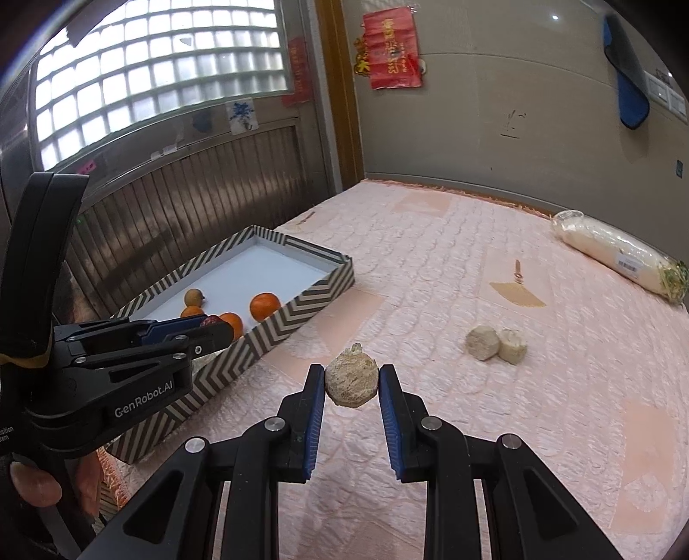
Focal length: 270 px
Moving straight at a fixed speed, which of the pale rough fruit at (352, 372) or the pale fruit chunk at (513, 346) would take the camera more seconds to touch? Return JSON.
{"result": "the pale fruit chunk"}

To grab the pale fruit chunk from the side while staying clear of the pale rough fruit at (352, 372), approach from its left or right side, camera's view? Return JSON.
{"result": "right"}

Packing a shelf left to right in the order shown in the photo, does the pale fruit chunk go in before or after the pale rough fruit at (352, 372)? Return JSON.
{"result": "after"}

